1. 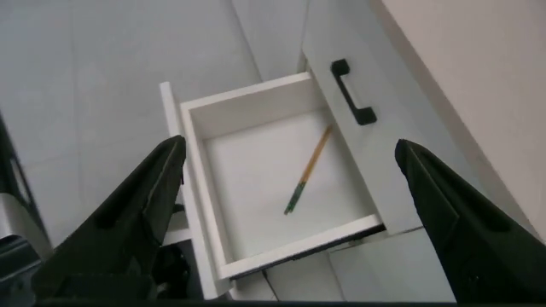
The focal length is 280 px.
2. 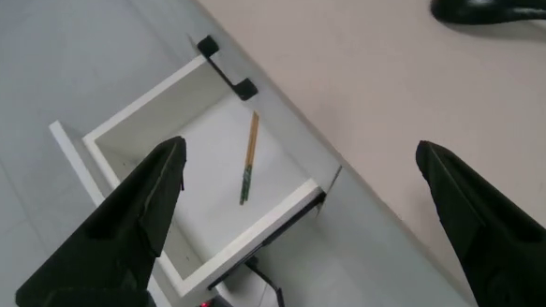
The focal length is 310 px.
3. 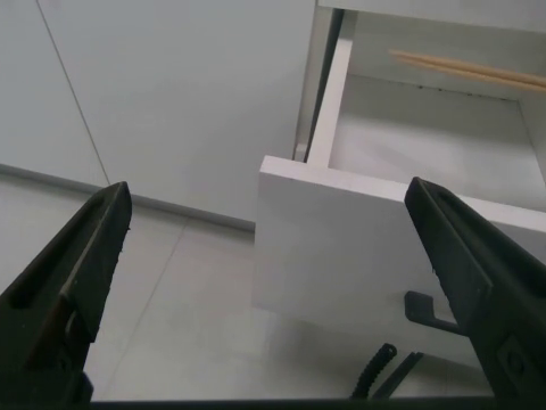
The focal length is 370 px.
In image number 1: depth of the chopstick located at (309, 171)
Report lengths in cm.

Close to 65.0 centimeters.

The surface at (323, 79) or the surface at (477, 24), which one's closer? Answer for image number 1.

The surface at (477, 24) is in front.

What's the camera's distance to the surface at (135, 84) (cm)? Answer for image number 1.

Approximately 120.2 centimeters.

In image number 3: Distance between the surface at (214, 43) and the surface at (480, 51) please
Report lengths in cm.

Approximately 41.0 centimeters.

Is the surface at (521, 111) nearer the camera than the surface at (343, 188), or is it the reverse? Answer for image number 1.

The surface at (521, 111), I think.

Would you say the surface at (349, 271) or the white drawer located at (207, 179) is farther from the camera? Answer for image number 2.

I'd go with the surface at (349, 271).

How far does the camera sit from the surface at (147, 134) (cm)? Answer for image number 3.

Estimated at 65.3 centimeters.

